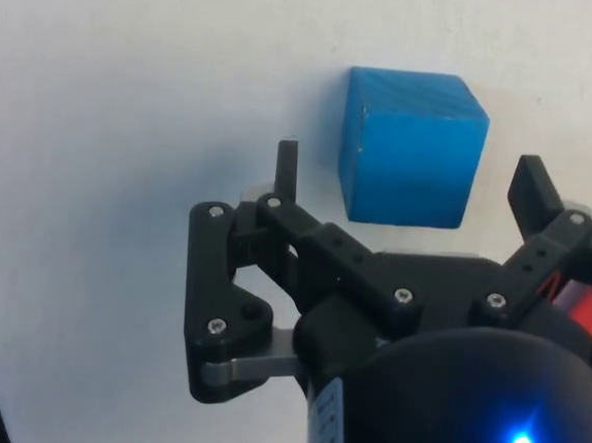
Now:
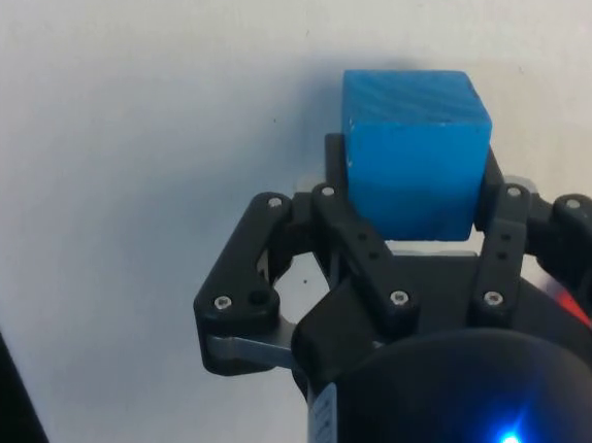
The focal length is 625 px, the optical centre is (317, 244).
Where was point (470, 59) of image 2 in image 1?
[492, 87]
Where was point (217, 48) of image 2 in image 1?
[240, 61]
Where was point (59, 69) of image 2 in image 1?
[71, 71]
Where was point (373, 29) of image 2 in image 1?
[400, 51]
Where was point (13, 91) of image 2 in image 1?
[20, 91]
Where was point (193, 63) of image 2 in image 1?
[214, 74]
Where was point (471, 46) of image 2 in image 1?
[495, 74]
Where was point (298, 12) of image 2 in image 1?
[327, 30]
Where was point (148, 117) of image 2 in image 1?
[160, 127]
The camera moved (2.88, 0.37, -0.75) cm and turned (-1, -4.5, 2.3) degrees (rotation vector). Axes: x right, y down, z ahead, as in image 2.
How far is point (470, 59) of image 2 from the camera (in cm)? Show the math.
Same point in image 1: (492, 87)
Lens distortion: small
Corrected for the turn = (492, 87) rotated by (1, 4.5, -2.3) degrees = (540, 63)
Shift in x = 540 − 470 = 70 px
Pixels from centre = 540 − 317 = 223 px
Depth = (focal length × move right − pixels from centre × move ahead) ÷ shift = (625 × 2.88 − 223 × (-0.75)) ÷ 70 = (1800 − (-167.25)) ÷ 70 = 1967.25 ÷ 70 = 28.1 cm
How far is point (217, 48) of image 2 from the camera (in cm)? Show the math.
Same point in image 1: (240, 61)
Lens distortion: small
Corrected for the turn = (240, 61) rotated by (1, 4.5, -2.3) degrees = (282, 53)
Shift in x = 282 − 217 = 65 px
Pixels from centre = 282 − 317 = -35 px
Depth = (focal length × move right − pixels from centre × move ahead) ÷ shift = (625 × 2.88 − (-35) × (-0.75)) ÷ 65 = (1800 − 26.25) ÷ 65 = 1773.75 ÷ 65 = 27.3 cm
